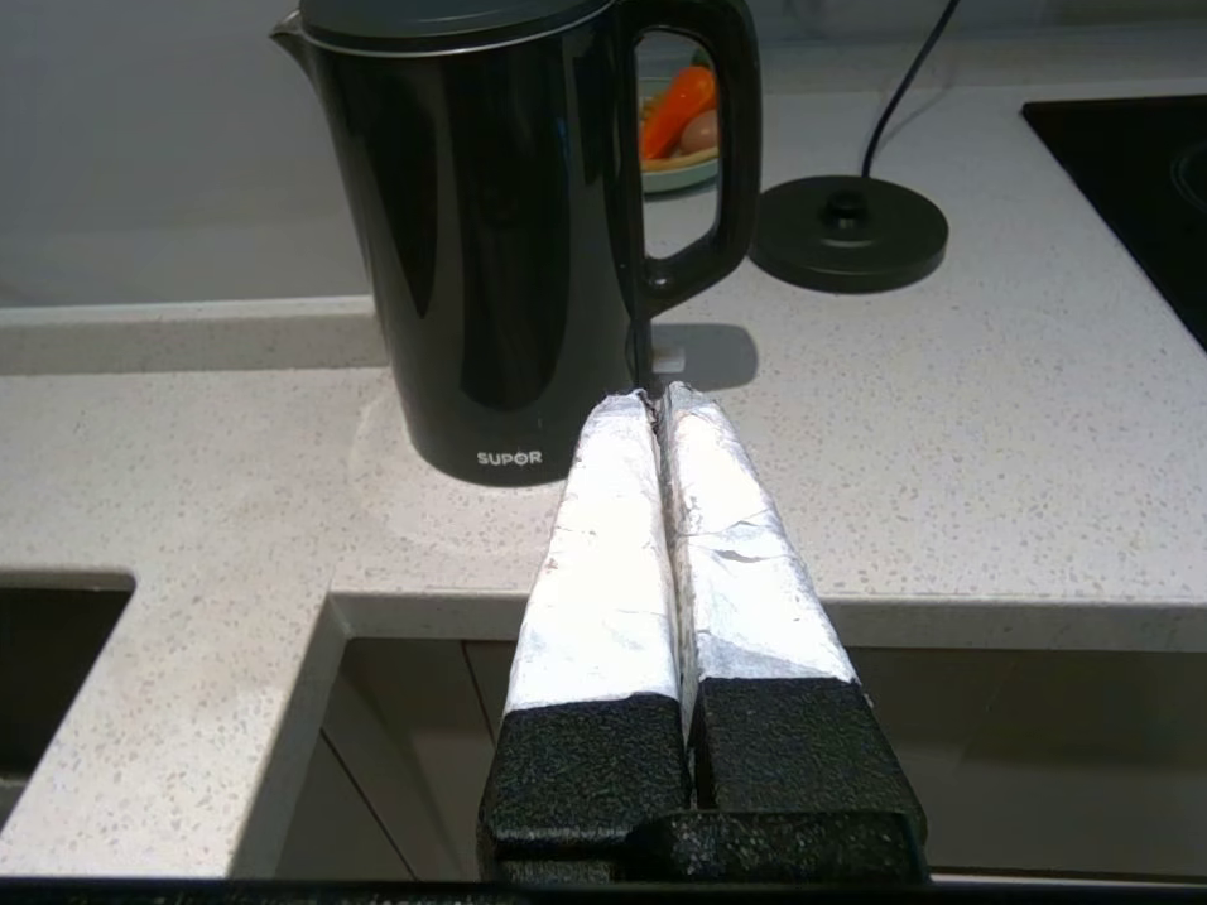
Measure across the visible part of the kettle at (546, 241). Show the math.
Real size ≈ 18.4 cm
Edge pixels: (359, 241), (749, 241)
Size in pixels = 749 - 359 = 390 px
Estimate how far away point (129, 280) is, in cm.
50.6
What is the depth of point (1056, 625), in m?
0.374
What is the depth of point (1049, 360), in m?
0.471
